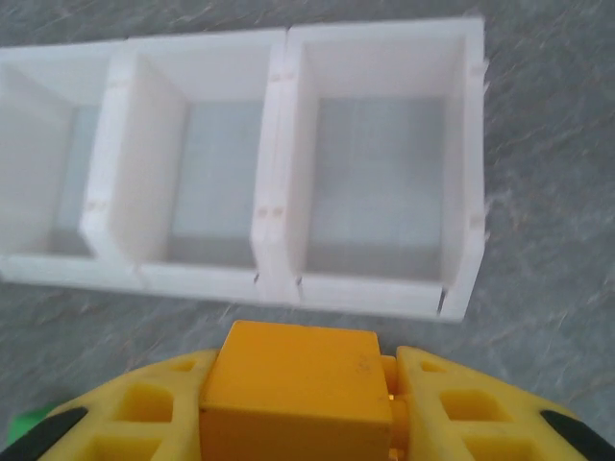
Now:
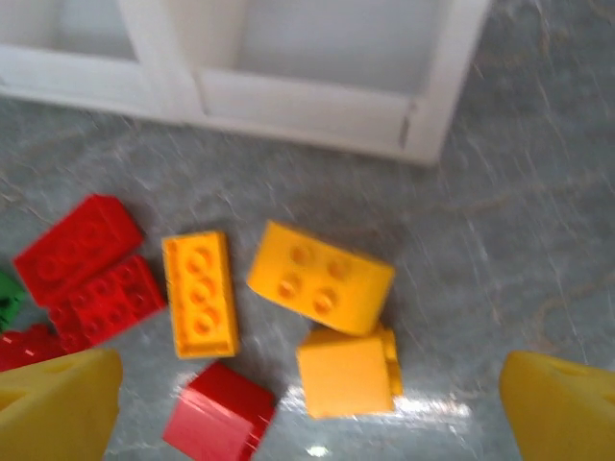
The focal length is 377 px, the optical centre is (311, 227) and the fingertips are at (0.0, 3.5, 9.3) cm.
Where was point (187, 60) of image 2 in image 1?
[293, 272]
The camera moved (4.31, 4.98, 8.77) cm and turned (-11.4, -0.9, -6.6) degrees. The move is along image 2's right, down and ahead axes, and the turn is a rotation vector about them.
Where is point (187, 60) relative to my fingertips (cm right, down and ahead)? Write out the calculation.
Match in image 1: (293, 272)
Lens distortion: small
With the camera's turn undone = (293, 272) rotated by (11.4, 0.9, 6.6) degrees = (298, 195)
Shift in y = 195 - 60 = 135 px
Pixels from centre = 195 - 227 = -32 px
Depth = (focal length * move down - pixels from centre * move ahead) / shift = (377 * 4.98 - (-32) * 8.77) / 135 = (1877.46 - (-280.64)) / 135 = 2158.1 / 135 = 16.0 cm
Right of the camera = (x - centre x) * depth / focal length = (187 - 311) * 16.0 / 377 = -5.3 cm
Down from the camera = (y - centre y) * depth / focal length = (60 - 227) * 16.0 / 377 = -7.1 cm
Offset = (right, down, depth) - fingertips = (-5.3, -7.1, 16.0) - (0.0, 3.5, 9.3) = (-5.3, -10.6, 6.7) cm
Between the fingers? no
